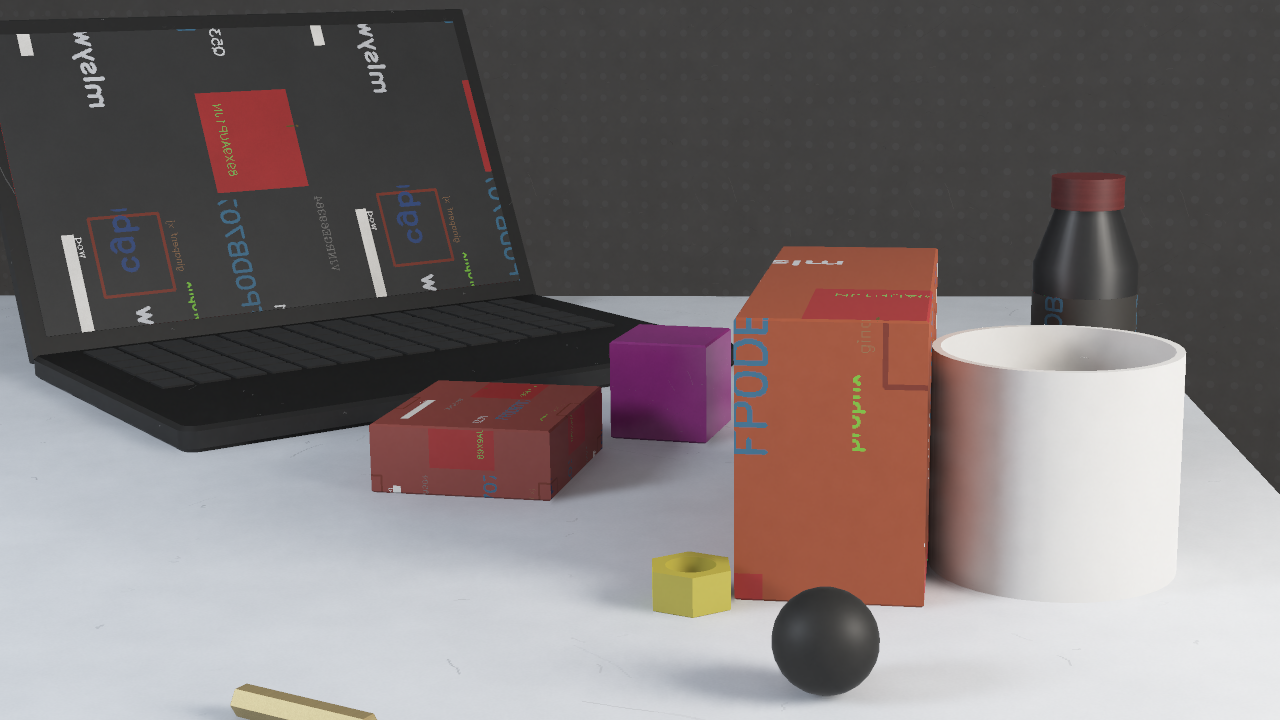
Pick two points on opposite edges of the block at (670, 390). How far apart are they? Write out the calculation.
Actual size ≈ 5.5 cm
Edges: (670, 325), (670, 441)
Size in the image = 441 − 325 = 116 px
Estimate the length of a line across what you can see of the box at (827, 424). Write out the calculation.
Actual size ≈ 6.3 cm
Edges: (734, 423), (929, 427)
Size in the image = √((929 − 734)² + (427 − 423)²) = 195 px
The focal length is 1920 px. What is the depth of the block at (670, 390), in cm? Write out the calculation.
Depth = focal length × actual size ÷ size in the image = 1920 × 5.5 ÷ 116 = 91.0 cm
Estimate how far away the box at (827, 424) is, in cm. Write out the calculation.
Depth = focal length × actual size ÷ size in the image = 1920 × 6.3 ÷ 195 = 62.0 cm
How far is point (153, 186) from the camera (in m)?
1.067
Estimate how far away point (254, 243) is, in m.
1.090
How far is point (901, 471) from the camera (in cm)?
62.3
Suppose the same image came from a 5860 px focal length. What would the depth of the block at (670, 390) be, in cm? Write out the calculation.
Depth = focal length × actual size ÷ size in the image = 5860 × 5.5 ÷ 116 = 277.8 cm
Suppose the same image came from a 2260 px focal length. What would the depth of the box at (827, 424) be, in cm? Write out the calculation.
Depth = focal length × actual size ÷ size in the image = 2260 × 6.3 ÷ 195 = 73.0 cm
